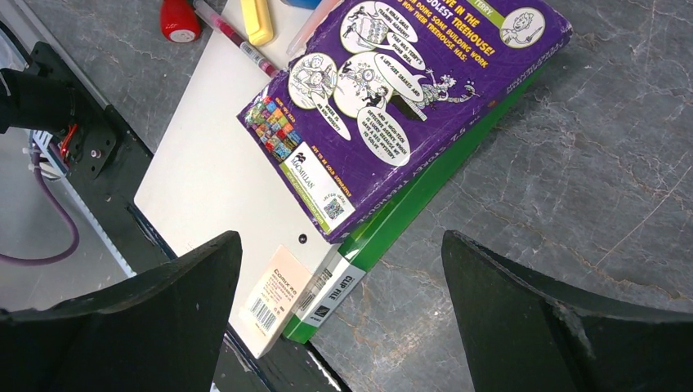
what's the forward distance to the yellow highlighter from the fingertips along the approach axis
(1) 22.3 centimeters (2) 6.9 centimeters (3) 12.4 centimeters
1
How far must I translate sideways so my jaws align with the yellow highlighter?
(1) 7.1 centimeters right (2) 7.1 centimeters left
2
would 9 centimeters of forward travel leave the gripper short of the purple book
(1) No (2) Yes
2
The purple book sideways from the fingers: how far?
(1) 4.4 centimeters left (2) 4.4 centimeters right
2
